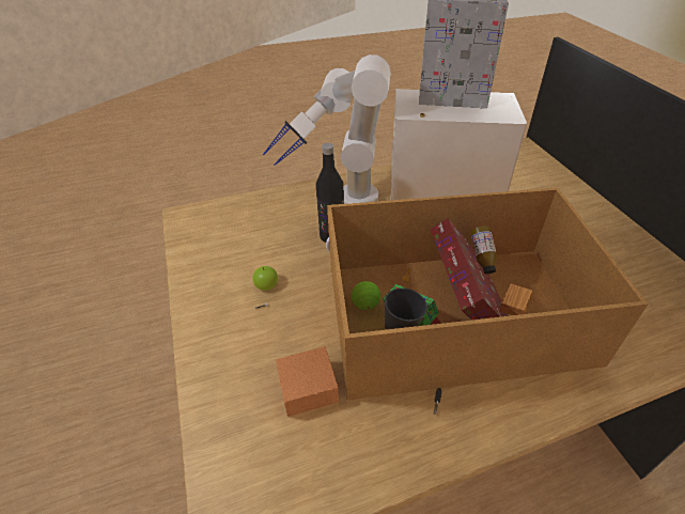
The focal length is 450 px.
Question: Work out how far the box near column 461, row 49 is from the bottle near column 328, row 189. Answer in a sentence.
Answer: The bottle near column 328, row 189 lies at a distance from the box near column 461, row 49 of about 52.0 cm.

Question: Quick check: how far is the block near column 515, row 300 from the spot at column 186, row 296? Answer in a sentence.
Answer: Between the block near column 515, row 300 and the spot at column 186, row 296, the distance is 81.7 cm.

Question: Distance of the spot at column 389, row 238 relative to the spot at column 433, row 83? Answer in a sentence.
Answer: The vector from the spot at column 433, row 83 to the spot at column 389, row 238 has a length of 47.1 cm.

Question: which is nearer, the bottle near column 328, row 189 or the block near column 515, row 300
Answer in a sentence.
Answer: Of the bottle near column 328, row 189 and the block near column 515, row 300, the shallower in depth is the block.

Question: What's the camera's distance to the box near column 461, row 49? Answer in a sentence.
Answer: From where the picture was taken, the box near column 461, row 49 is about 120.0 cm away.

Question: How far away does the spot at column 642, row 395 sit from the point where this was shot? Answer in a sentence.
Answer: The distance from the camera to the spot at column 642, row 395 comes out to 95.3 cm.

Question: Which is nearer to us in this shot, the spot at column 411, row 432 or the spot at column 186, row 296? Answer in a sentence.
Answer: Comparing the spot at column 411, row 432 and the spot at column 186, row 296, the smaller distance from the camera belongs to the spot at column 411, row 432.

